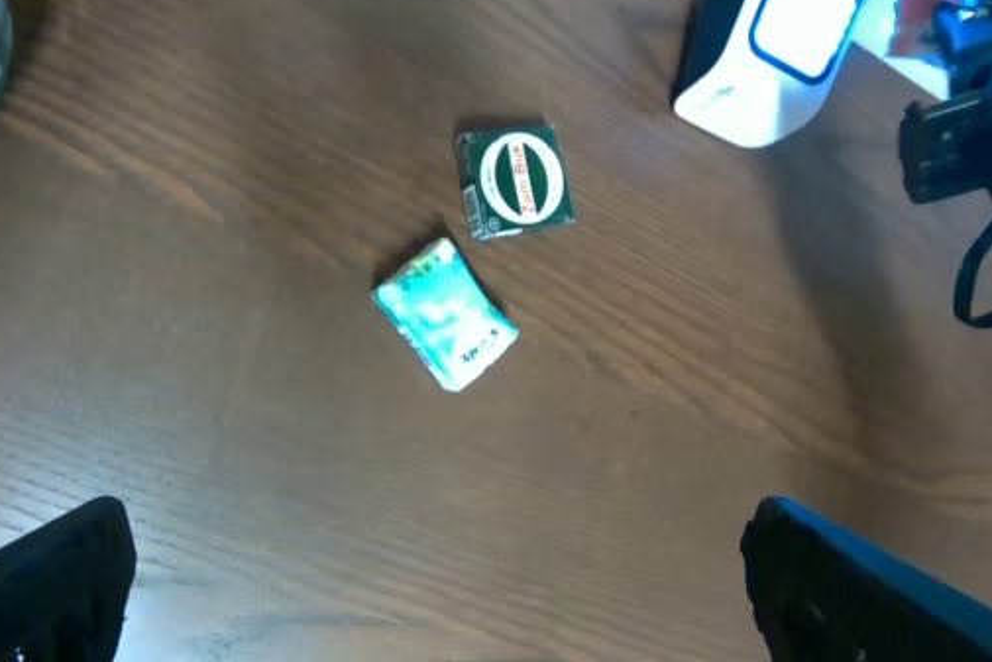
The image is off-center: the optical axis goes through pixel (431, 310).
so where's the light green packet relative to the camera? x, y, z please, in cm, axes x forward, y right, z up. [36.1, 0.8, -0.2]
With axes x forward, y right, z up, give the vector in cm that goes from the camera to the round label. [39.0, 4.8, 7.7]
